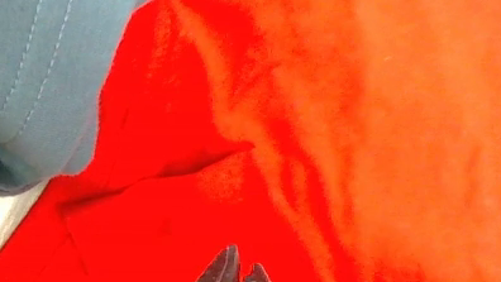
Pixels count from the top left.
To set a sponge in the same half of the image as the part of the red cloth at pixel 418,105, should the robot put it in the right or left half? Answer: Right
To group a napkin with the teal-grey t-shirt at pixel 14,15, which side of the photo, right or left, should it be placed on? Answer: Left
